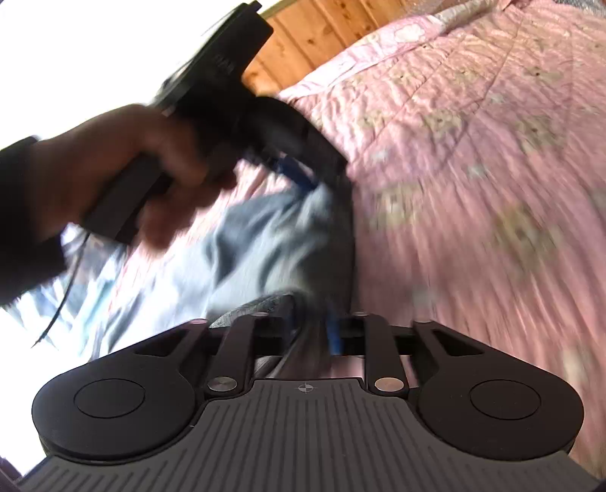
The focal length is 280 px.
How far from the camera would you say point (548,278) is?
0.148 m
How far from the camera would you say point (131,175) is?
0.123 m
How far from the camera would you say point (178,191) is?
0.149 m
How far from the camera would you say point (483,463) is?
0.033 m
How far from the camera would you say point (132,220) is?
0.133 m
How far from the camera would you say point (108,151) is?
0.110 m
